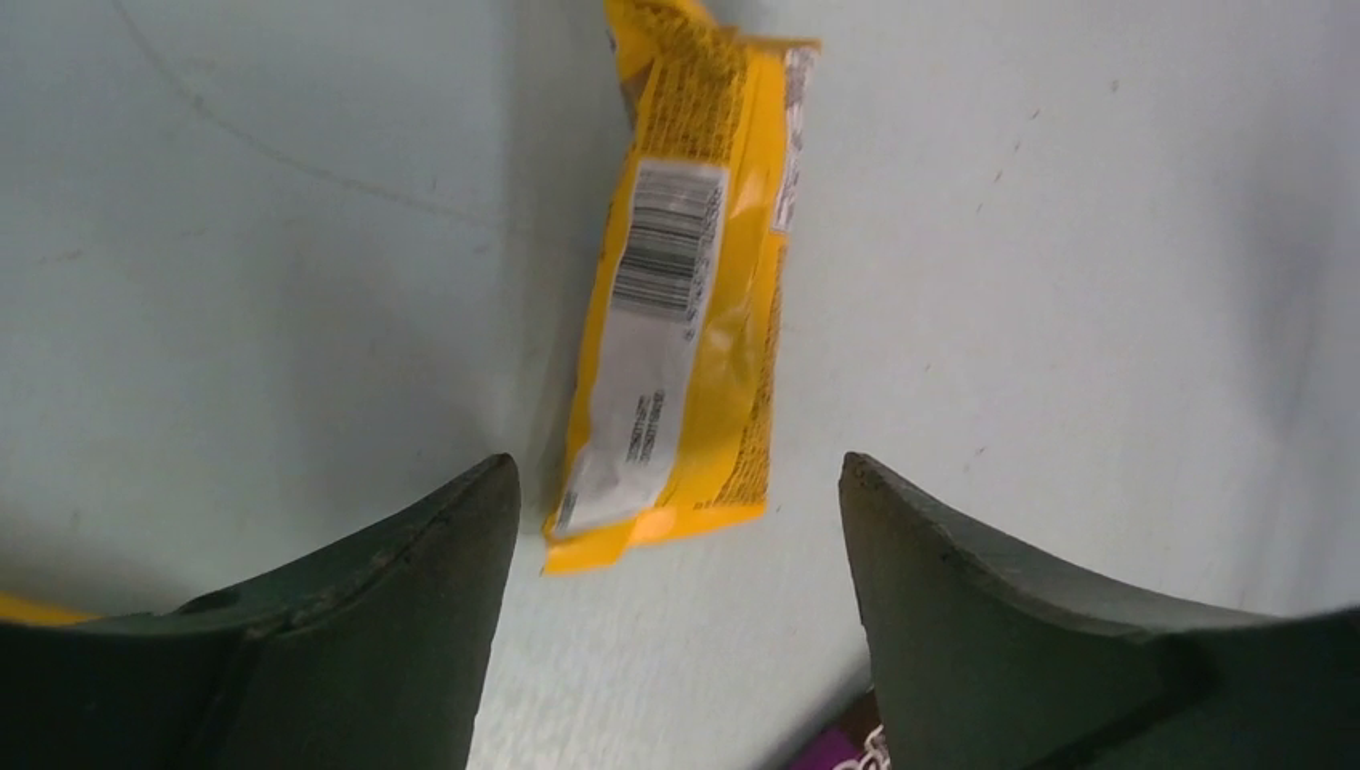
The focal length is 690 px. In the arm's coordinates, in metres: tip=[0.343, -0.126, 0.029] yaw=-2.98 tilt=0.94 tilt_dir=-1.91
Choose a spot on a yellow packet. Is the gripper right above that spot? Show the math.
Yellow packet: at (667, 432)
Going straight down, the gripper lands at: (670, 468)
Error right in the image ≈ -0.002 m
Error up in the image ≈ 0.008 m
Image right, in the arm's axes = (cos(yaw), sin(yaw)) = (cos(-2.98), sin(-2.98)) = (-0.987, -0.161)
Image up, in the arm's axes = (-sin(yaw), cos(yaw)) = (0.161, -0.987)
Move = error right * image right + error up * image up = -0.002 * (-0.987, -0.161) + 0.008 * (0.161, -0.987) = (0.003, -0.008) m
Goal = tip + move = (0.343, -0.126) + (0.003, -0.008) = (0.346, -0.134) m
Distance to move = sqrt(0.003^2 + (-0.008)^2) = 0.009 m
Lined up (within 0.02 m)? 0.009 < 0.02, so yes
